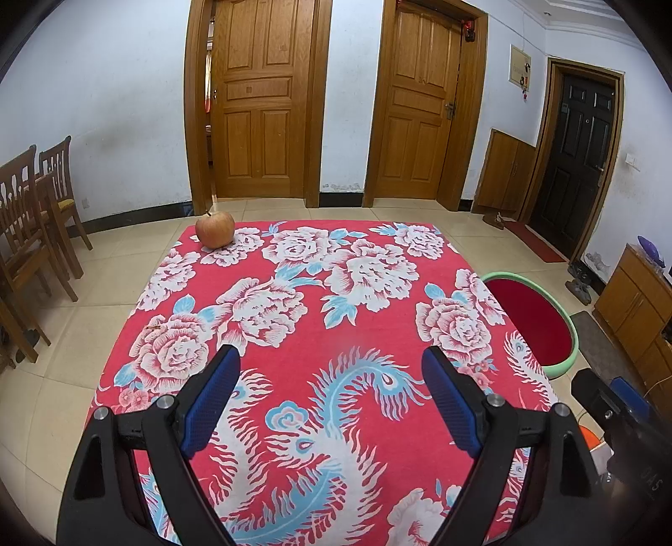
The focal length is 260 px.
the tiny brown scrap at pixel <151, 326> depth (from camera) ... 26.7 centimeters
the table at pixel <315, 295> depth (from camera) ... 34.4 centimeters
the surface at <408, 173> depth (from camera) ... 216.7 centimeters
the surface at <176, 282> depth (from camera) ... 34.1 centimeters
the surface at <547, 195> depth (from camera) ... 195.8 centimeters
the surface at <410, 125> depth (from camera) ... 187.6 centimeters
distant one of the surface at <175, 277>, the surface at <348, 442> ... the surface at <175, 277>
